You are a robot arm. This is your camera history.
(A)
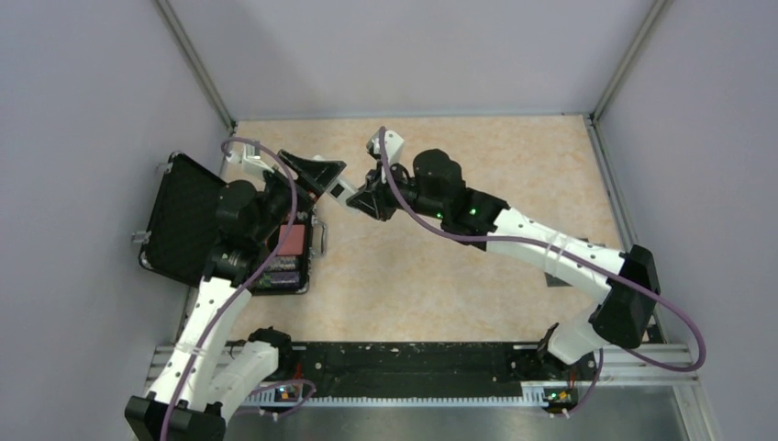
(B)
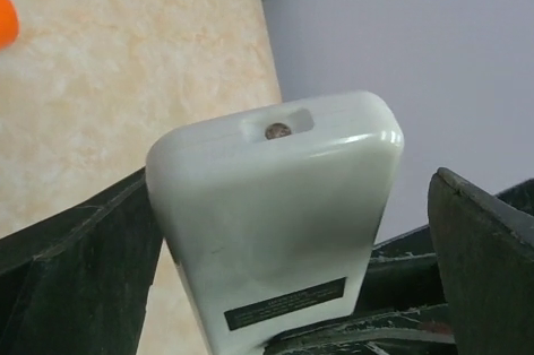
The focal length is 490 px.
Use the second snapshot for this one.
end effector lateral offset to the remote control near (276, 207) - 0.4 cm to the left.
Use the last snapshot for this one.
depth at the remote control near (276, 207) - 10.8 cm.
